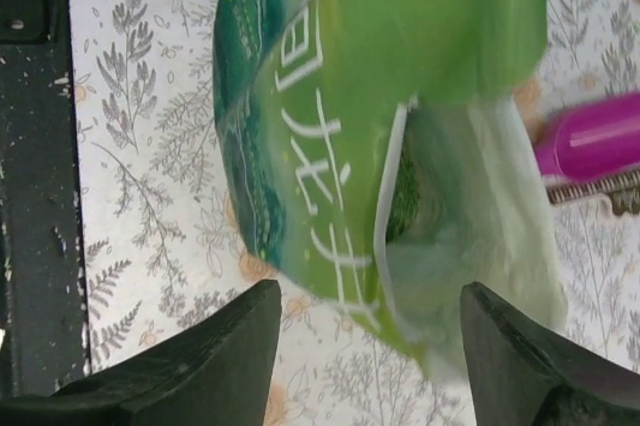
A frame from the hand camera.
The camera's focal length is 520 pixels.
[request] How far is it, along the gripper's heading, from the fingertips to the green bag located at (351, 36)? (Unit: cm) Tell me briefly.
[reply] 6.9 cm or so.
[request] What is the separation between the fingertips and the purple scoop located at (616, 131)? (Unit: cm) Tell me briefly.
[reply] Around 33.6 cm, I'd say.
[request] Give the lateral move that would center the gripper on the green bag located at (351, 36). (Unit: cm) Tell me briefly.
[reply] Estimate: 0.6 cm to the left.
